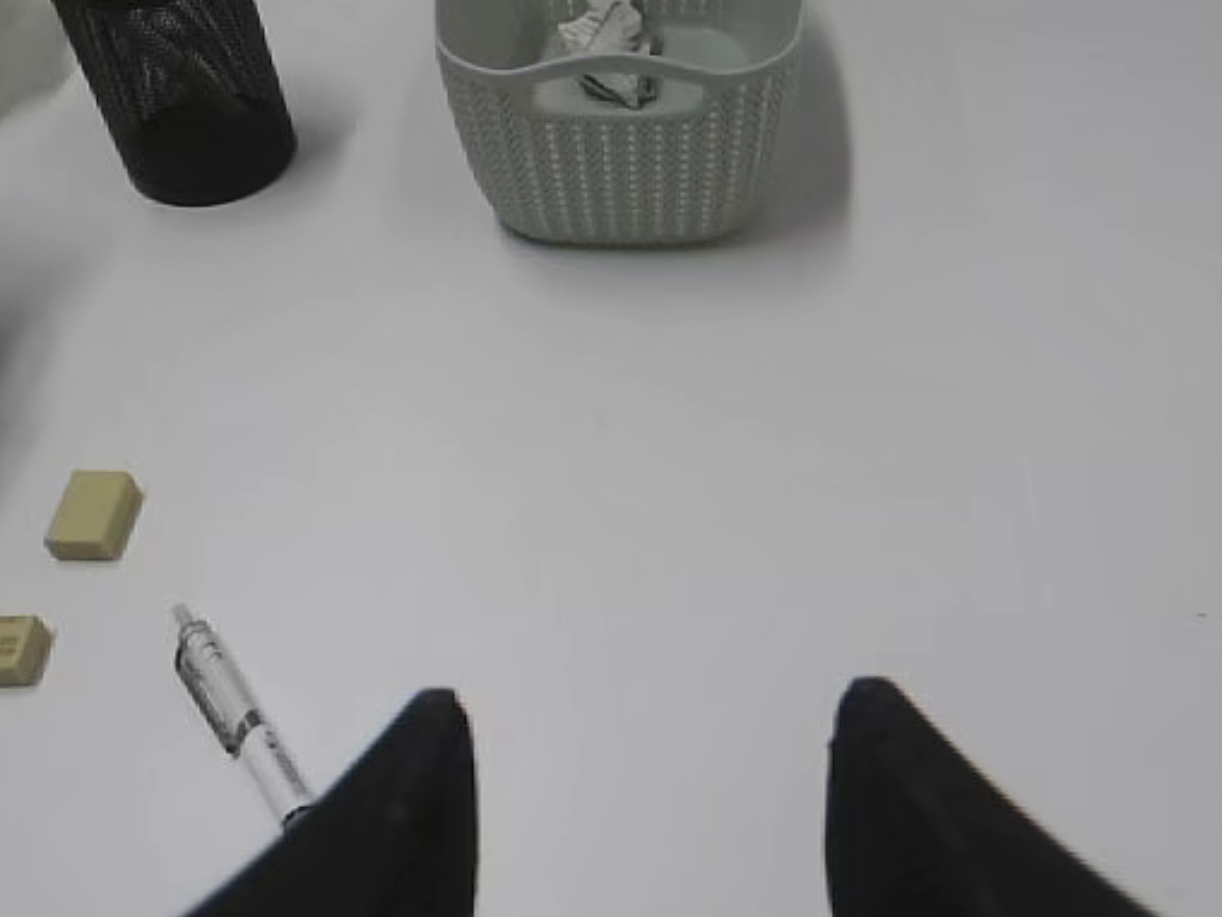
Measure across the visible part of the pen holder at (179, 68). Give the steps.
True size ≈ 7.4 cm
Edge pixels: (102, 111), (270, 60)
Size in pixels = √((270 − 102)² + (111 − 60)²) = 176 px
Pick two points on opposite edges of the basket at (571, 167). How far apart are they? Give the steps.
True size ≈ 13.2 cm
Edge pixels: (455, 121), (782, 121)
Size in pixels = 782 − 455 = 327 px
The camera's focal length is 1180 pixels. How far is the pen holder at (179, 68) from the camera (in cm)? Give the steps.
Depth = focal length × true size / size in pixels = 1180 × 7.4 / 176 = 49.6 cm
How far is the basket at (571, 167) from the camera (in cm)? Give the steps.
Depth = focal length × true size / size in pixels = 1180 × 13.2 / 327 = 47.6 cm
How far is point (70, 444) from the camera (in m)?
0.452
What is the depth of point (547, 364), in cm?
47.4
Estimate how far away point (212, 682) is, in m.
0.379
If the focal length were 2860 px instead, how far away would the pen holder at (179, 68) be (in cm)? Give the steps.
Depth = focal length × true size / size in pixels = 2860 × 7.4 / 176 = 120.2 cm
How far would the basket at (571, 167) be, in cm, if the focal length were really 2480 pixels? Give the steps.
Depth = focal length × true size / size in pixels = 2480 × 13.2 / 327 = 100.1 cm
